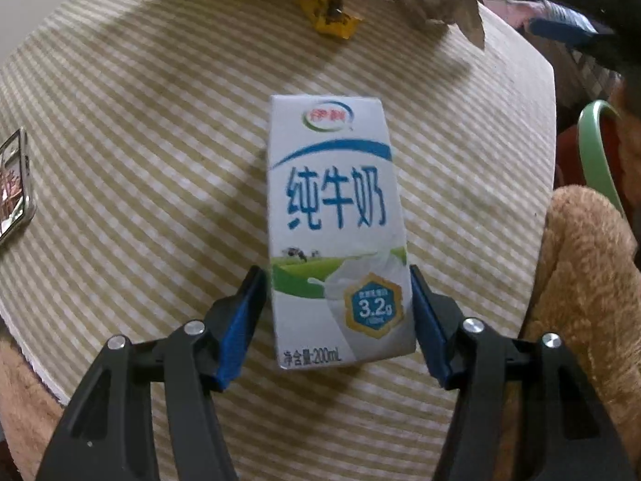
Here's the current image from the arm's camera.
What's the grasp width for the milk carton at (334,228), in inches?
2.0 in

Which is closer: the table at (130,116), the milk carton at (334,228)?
The milk carton

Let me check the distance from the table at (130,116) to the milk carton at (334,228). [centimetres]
14.1 cm

